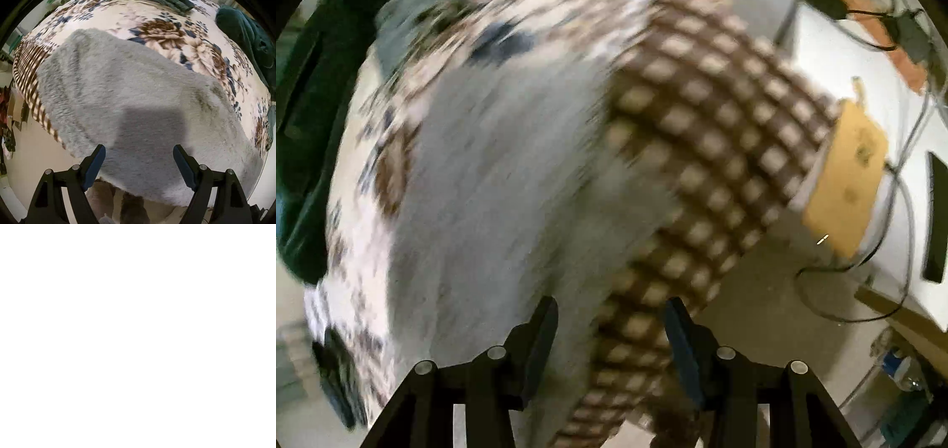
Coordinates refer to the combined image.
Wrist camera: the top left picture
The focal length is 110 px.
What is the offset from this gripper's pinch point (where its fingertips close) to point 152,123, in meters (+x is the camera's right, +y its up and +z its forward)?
(0.023, 0.022, 0.039)

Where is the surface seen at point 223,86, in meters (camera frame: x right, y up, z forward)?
(0.247, 0.086, 0.226)

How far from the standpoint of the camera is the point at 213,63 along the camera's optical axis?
0.23m

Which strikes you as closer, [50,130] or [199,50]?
[50,130]

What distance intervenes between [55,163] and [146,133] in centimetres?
85.9

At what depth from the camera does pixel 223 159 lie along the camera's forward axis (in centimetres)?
17.7

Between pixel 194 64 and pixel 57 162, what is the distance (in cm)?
98.8

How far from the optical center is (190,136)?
0.577ft

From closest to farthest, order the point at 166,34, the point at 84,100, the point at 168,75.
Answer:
the point at 84,100
the point at 168,75
the point at 166,34

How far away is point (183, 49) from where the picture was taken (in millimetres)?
228

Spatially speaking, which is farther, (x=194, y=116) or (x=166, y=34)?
(x=166, y=34)

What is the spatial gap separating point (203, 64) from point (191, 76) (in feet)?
0.36

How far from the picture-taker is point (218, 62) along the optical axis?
0.782 ft

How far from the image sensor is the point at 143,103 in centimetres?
17.2

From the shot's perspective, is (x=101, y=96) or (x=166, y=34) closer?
(x=101, y=96)

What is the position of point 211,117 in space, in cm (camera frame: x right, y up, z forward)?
(15.6, -0.3, 18.5)

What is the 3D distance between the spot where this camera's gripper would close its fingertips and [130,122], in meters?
0.04

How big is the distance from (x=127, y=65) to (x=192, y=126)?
16.5 centimetres

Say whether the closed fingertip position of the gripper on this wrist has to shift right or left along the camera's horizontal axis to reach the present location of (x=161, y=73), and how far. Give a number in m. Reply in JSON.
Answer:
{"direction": "right", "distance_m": 0.042}

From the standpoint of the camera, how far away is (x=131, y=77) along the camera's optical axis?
173 mm

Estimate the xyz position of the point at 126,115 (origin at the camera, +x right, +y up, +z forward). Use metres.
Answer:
(-0.018, 0.001, 0.165)

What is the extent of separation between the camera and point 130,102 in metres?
0.17

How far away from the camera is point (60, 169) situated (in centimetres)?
58.1

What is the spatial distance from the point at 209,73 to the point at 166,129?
21.4cm

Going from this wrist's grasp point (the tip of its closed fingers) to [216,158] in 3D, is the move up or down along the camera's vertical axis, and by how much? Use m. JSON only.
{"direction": "down", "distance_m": 0.062}

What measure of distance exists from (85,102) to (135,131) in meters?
0.09

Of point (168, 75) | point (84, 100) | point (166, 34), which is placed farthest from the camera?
point (166, 34)
